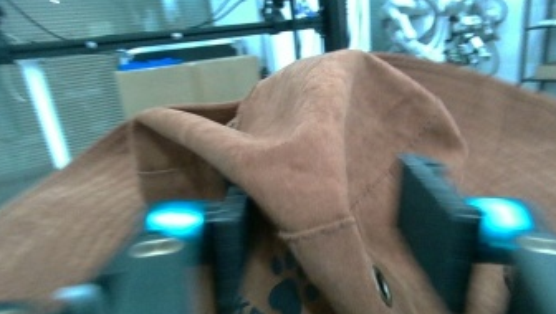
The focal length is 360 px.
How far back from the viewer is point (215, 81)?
1.918 metres

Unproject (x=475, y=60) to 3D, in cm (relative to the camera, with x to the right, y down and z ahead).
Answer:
(154.9, -75.7, 278.0)

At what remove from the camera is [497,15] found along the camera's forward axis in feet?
9.730

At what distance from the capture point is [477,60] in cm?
277.7

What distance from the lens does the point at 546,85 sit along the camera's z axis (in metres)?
2.772

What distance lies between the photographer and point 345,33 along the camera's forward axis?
1388 millimetres

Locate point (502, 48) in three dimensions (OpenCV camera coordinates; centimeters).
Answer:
(189.7, -91.6, 299.5)

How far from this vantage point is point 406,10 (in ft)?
8.930

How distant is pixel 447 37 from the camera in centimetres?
288.2

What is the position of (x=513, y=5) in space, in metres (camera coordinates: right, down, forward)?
(1.901, -1.220, 2.861)

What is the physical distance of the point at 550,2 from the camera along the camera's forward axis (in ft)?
8.891

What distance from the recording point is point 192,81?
186.0 centimetres
